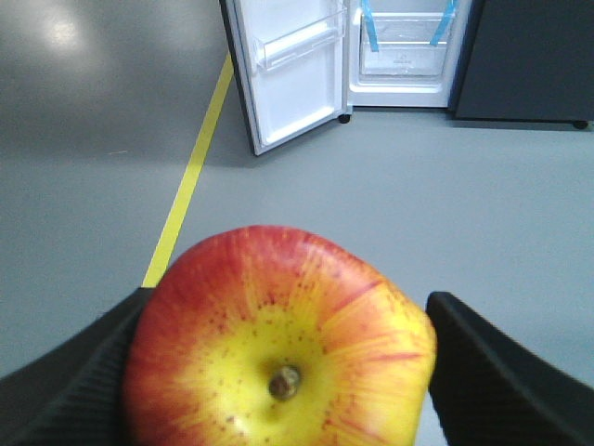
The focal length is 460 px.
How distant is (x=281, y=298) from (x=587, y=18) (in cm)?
155.2

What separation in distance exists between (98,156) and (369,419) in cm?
179.0

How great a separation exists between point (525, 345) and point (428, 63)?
3.154 ft

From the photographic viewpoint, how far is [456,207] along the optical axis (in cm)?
142.2

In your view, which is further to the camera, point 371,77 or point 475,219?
point 371,77

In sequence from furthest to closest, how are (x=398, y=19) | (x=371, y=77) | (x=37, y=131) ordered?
(x=37, y=131) → (x=371, y=77) → (x=398, y=19)

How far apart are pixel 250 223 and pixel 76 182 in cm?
66.8

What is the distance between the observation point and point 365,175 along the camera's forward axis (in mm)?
1533

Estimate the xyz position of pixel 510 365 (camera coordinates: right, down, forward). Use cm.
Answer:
(4.0, 2.9, 8.5)

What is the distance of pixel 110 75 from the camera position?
6.608 ft

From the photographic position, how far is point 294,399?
0.095m

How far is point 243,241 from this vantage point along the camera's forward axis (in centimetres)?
10.5

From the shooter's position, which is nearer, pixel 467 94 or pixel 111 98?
pixel 467 94

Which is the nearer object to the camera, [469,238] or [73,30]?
[469,238]

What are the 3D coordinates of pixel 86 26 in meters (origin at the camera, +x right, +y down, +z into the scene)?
(-1.039, -0.904, 2.295)

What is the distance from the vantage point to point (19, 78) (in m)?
2.055

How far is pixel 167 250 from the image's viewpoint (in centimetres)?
140.9

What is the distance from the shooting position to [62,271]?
139.6 centimetres

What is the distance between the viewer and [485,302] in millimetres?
1225

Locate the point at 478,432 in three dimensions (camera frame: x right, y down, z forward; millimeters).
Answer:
(37, 46, 94)

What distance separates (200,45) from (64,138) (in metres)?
0.730

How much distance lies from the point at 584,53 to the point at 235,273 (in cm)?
162.2

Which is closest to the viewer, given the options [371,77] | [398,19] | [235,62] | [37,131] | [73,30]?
[235,62]
